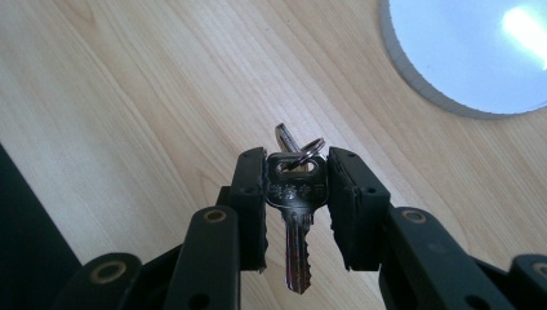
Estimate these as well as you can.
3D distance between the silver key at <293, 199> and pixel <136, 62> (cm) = 18.2
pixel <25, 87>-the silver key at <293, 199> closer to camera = silver key at <293, 199>
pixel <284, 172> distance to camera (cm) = 8.8
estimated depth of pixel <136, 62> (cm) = 20.8
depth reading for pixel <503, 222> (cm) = 21.2
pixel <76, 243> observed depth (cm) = 19.0
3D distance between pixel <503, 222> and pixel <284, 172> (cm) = 21.8
